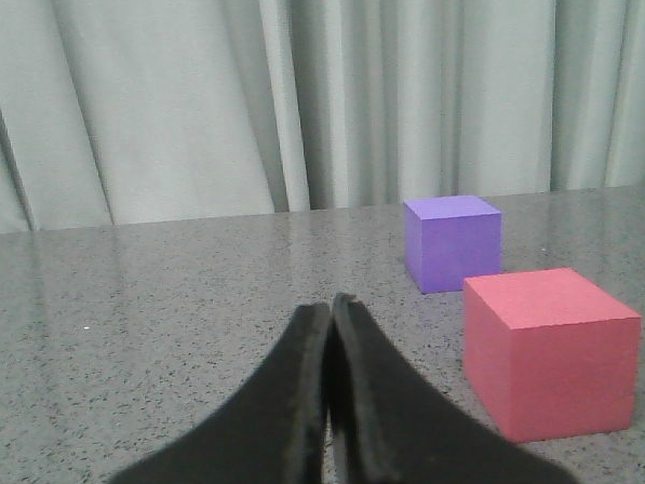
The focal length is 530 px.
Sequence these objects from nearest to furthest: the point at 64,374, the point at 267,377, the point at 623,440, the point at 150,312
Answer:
the point at 267,377
the point at 623,440
the point at 64,374
the point at 150,312

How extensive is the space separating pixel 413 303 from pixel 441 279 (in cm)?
3.1

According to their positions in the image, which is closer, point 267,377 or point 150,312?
point 267,377

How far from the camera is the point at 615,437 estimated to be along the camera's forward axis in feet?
0.824

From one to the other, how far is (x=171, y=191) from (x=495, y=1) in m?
0.447

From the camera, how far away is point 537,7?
596mm

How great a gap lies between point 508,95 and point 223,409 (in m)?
0.645

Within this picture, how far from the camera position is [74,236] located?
24.50 inches

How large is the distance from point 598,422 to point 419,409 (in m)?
0.220

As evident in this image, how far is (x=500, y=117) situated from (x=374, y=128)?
156 millimetres

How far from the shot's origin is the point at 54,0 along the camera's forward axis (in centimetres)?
58.4

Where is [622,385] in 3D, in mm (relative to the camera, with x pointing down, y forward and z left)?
(65, 246, -137)

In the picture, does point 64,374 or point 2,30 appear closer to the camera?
point 64,374

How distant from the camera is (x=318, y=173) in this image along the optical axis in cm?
68.2

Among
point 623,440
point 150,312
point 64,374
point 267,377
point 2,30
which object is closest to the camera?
point 267,377

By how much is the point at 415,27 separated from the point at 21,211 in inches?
20.57

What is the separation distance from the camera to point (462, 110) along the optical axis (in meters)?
0.673

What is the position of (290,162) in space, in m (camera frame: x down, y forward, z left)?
(-0.098, 0.652, 0.040)

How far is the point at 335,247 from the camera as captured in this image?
52.2 cm

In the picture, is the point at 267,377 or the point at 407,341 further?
the point at 407,341

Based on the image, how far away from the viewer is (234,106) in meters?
0.627

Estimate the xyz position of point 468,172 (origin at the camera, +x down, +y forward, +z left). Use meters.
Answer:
(-0.092, 0.692, -0.192)

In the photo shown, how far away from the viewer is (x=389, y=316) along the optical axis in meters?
0.378
